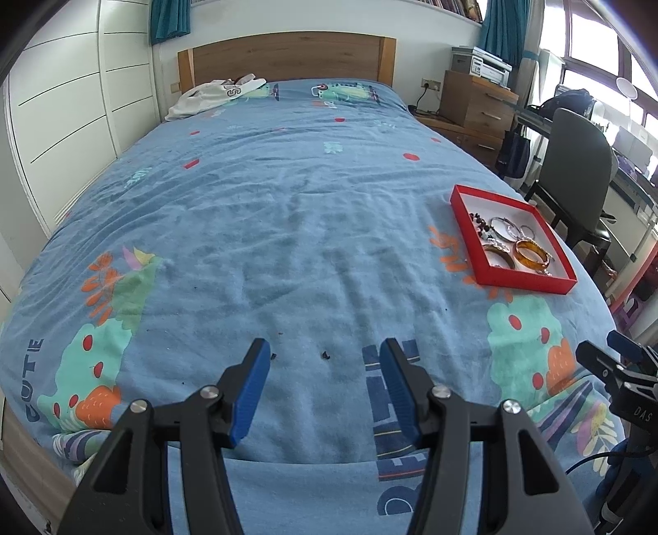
Farther one, the bed near (267, 214) or point (228, 287)? -> It would be the bed near (267, 214).
Farther one, point (117, 353) or point (295, 475)? -> It would be point (117, 353).
Farther one, point (159, 116) or point (389, 207)? -> It would be point (159, 116).
Farther one, point (336, 97) or point (196, 398)? -> It would be point (336, 97).
